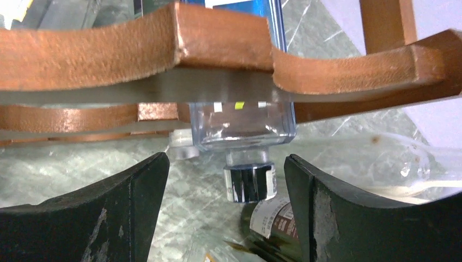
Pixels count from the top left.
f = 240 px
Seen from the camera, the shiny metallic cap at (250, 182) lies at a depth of 0.14m.
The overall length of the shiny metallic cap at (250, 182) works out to 0.03m.
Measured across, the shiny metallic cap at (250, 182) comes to 0.02m.
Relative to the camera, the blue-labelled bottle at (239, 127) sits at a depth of 0.13m.
